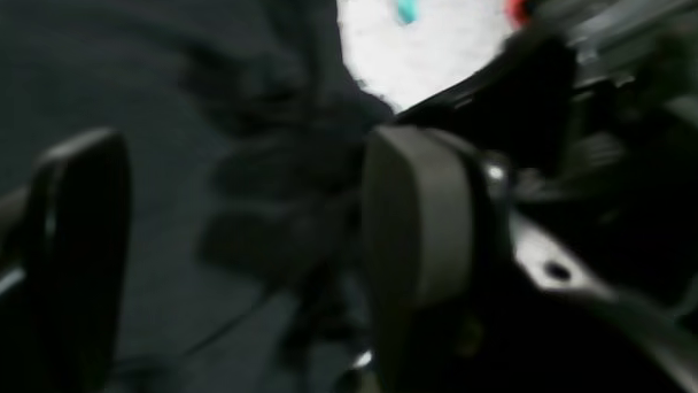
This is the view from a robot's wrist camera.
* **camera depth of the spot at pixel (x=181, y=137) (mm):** 254
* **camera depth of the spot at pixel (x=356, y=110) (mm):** 355
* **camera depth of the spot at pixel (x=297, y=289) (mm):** 265
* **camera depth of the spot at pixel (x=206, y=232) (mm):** 243
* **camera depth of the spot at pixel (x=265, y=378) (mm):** 237
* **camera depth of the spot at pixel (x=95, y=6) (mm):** 244
